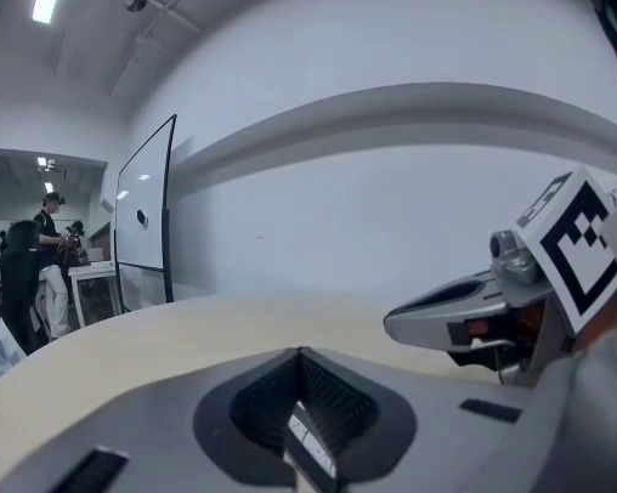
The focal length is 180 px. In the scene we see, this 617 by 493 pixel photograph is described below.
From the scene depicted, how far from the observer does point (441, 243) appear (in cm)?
57.4

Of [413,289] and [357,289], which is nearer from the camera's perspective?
[413,289]

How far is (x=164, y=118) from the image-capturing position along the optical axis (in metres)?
1.115

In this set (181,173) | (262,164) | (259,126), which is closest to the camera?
(259,126)

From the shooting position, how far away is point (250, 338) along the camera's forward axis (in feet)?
1.207

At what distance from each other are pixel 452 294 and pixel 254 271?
2.916ft

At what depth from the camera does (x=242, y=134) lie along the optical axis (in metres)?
0.774

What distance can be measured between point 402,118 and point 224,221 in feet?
3.331

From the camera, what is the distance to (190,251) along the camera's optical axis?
1.177 m

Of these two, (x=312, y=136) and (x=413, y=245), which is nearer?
(x=413, y=245)

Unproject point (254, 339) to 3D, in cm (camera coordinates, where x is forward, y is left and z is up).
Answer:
(36.5, 11.9, -20.7)

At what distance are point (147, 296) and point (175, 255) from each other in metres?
0.889

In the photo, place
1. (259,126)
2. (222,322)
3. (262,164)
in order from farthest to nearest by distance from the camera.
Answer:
(262,164), (259,126), (222,322)

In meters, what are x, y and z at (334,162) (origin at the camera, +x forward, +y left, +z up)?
(0.732, -0.111, 0.351)

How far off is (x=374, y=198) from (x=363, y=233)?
5.50 inches

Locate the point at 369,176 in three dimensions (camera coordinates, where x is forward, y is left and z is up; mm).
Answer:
(676, -237, 270)

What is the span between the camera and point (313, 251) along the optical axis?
78.2 cm

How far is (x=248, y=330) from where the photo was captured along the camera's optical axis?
406 millimetres

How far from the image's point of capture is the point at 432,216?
0.586m

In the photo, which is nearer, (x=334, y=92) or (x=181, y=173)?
(x=334, y=92)

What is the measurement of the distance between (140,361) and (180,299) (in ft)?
4.335

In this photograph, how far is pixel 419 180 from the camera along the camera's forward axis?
600mm

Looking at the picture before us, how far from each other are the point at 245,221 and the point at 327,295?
57.1 cm
